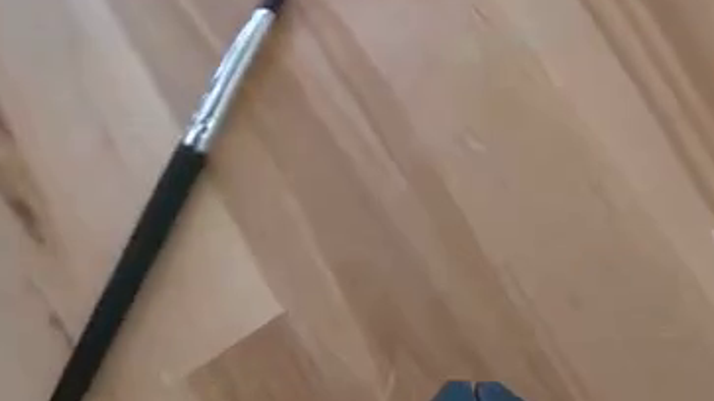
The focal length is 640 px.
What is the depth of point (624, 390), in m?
0.144
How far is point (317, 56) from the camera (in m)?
0.166
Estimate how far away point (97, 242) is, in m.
0.173
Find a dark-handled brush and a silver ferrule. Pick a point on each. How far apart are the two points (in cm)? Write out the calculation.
Dark-handled brush: pixel (183, 168), depth ~ 16.5 cm
Silver ferrule: pixel (227, 77), depth ~ 16.5 cm
Difference across the image ~ 2.6 cm
Depth difference = 16.5 - 16.5 = 0.0 cm
Straight-line distance = sqrt(difference across the image**2 + depth difference**2) = sqrt(2.6**2 + 0.0**2) = 2.6 cm
